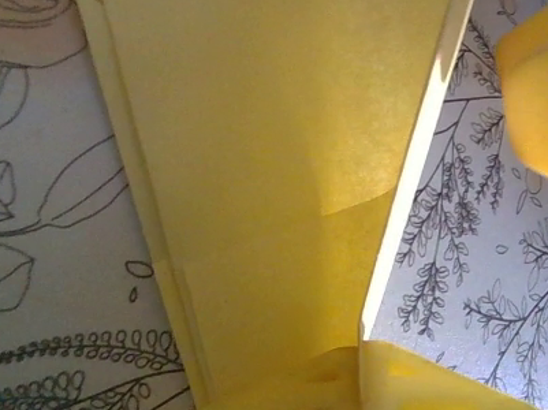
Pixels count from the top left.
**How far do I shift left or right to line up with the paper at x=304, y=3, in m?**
To line the gripper up with the paper at x=304, y=3, it needs to move 0.012 m to the left.

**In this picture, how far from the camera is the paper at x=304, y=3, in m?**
In this image, the depth of the paper at x=304, y=3 is roughly 0.109 m.

